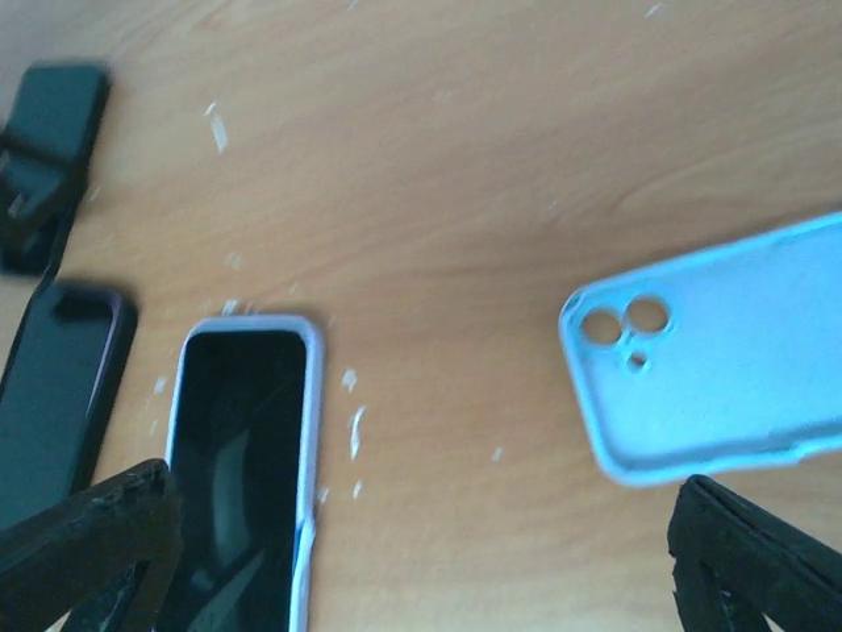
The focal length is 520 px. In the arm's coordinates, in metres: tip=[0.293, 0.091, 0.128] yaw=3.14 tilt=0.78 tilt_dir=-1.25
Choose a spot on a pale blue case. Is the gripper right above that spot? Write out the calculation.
Pale blue case: at (734, 389)
Spot straight below the gripper: (518, 463)
Error right in the picture ≈ 0.081 m
Error up in the picture ≈ 0.027 m
Picture right, in the arm's axes = (cos(yaw), sin(yaw)) = (cos(3.14), sin(3.14)) = (-1.000, 0.002)
Picture up, in the arm's axes = (-sin(yaw), cos(yaw)) = (-0.002, -1.000)
Move = error right * picture right + error up * picture up = 0.081 * (-1.000, 0.002) + 0.027 * (-0.002, -1.000) = (-0.081, -0.027) m
Target = tip + move = (0.293, 0.091) + (-0.081, -0.027) = (0.212, 0.064) m
Distance to move = sqrt((-0.081)^2 + (-0.027)^2) = 0.085 m
Lined up (within 0.02 m)? 0.085 >= 0.02, so no
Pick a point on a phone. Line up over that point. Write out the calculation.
Phone: at (246, 400)
Spot straight below the gripper: (518, 463)
Error right in the picture ≈ -0.121 m
Error up in the picture ≈ 0.028 m
Picture right, in the arm's axes = (cos(yaw), sin(yaw)) = (cos(3.14), sin(3.14)) = (-1.000, 0.002)
Picture up, in the arm's axes = (-sin(yaw), cos(yaw)) = (-0.002, -1.000)
Move = error right * picture right + error up * picture up = -0.121 * (-1.000, 0.002) + 0.028 * (-0.002, -1.000) = (0.121, -0.028) m
Target = tip + move = (0.293, 0.091) + (0.121, -0.028) = (0.414, 0.063) m
Distance to move = sqrt(0.121^2 + (-0.028)^2) = 0.124 m
Lined up before the move (within 0.02 m)? 0.124 >= 0.02, so no
